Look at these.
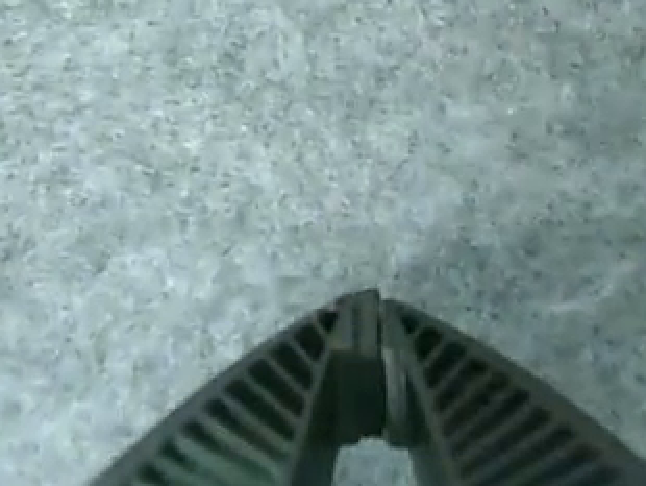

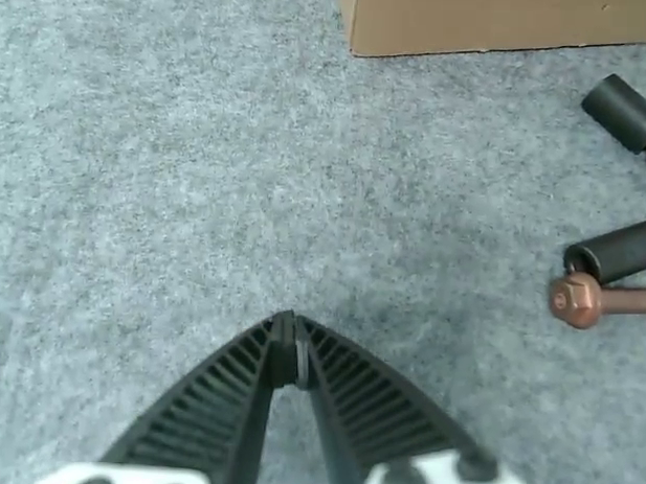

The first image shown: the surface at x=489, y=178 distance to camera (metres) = 0.17
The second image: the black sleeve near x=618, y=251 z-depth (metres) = 0.17
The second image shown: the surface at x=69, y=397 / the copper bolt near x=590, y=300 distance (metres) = 0.18
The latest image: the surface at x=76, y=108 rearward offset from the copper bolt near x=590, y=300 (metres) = 0.04
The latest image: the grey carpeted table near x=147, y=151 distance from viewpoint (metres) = 0.20
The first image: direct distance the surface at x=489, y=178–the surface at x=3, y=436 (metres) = 0.09
